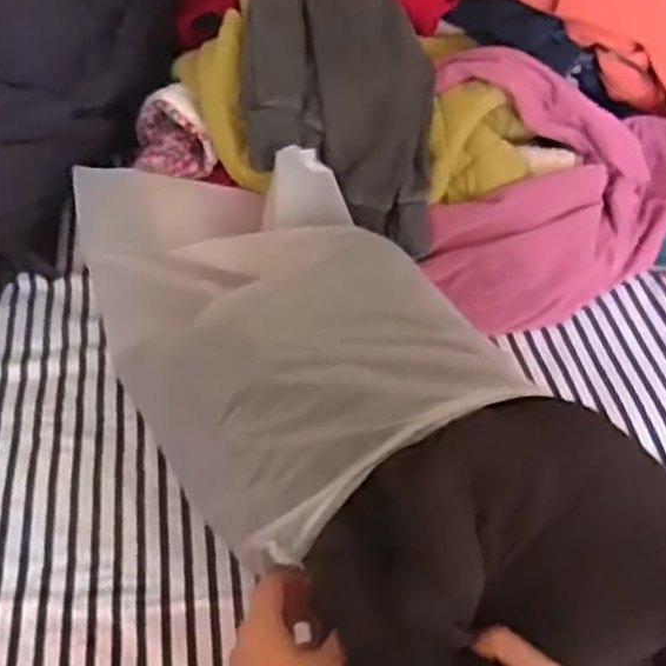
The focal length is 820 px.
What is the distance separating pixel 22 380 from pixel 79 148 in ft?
0.81

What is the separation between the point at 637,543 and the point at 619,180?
1.798 feet

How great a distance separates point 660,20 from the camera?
1037 mm

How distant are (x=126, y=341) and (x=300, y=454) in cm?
29.6

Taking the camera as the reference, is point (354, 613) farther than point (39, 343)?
No

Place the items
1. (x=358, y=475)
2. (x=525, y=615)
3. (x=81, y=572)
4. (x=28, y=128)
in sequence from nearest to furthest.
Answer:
(x=525, y=615) < (x=358, y=475) < (x=81, y=572) < (x=28, y=128)

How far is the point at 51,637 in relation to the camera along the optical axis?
2.107 ft

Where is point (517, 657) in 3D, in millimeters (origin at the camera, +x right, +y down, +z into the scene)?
(104, 184, 477)

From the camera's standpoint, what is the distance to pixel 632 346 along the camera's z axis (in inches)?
34.52

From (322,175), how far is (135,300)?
224 millimetres

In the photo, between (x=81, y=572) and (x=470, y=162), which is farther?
(x=470, y=162)

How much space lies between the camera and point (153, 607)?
0.66 metres

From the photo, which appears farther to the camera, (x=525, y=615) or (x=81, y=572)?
(x=81, y=572)

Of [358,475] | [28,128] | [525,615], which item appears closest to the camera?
[525,615]

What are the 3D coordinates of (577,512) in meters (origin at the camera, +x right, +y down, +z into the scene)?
(0.140, 0.103, 0.482)

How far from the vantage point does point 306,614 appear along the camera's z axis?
0.52m

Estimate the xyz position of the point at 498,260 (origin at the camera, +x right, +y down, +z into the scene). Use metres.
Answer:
(0.169, -0.075, 0.850)

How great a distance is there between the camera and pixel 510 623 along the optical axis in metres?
0.48

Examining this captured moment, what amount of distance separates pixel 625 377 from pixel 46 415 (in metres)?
0.58

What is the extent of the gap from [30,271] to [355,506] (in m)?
0.51

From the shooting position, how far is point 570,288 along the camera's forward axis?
876mm

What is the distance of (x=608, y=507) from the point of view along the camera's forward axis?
0.48m

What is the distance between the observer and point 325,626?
0.51 m
